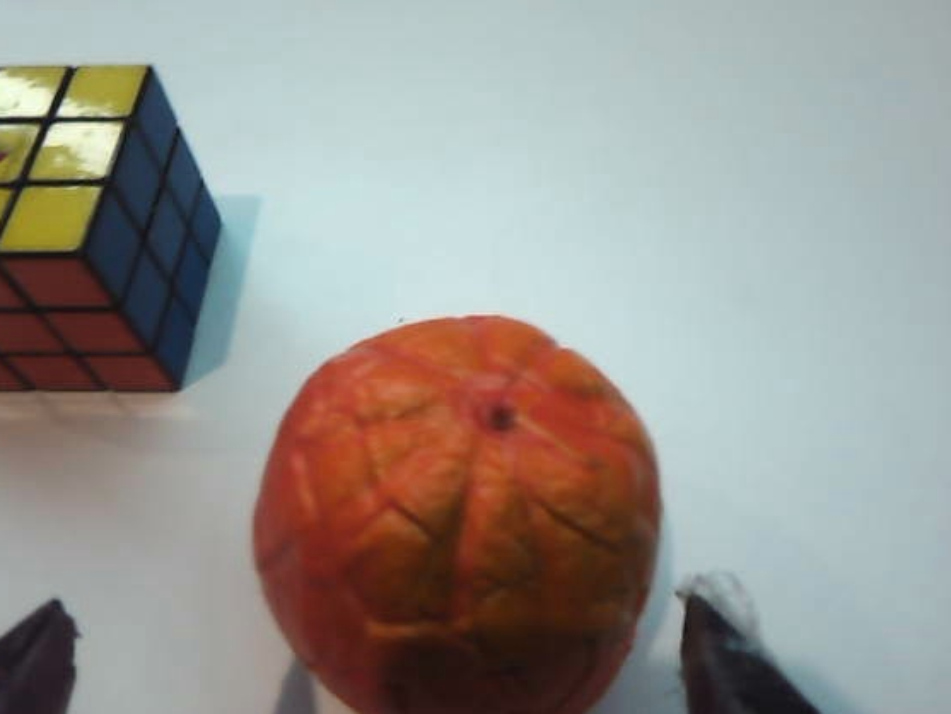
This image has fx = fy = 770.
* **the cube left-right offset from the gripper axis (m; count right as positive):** -0.073
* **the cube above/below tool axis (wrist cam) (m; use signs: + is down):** -0.013
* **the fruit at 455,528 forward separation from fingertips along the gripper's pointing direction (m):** 0.013
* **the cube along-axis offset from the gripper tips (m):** 0.080
